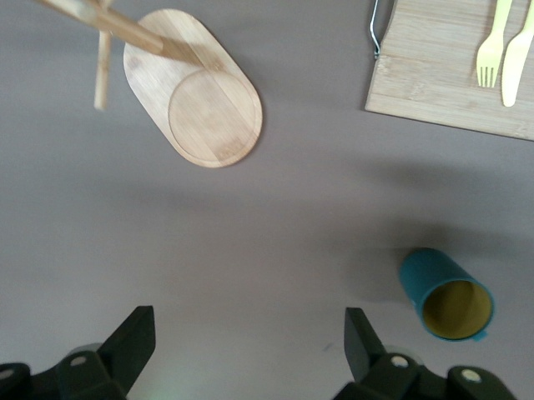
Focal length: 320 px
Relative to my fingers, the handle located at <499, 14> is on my right.
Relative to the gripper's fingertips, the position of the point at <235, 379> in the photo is lower.
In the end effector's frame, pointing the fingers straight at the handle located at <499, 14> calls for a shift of 26.5 cm to the right and 25.4 cm up.
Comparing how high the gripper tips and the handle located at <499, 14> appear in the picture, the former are lower.
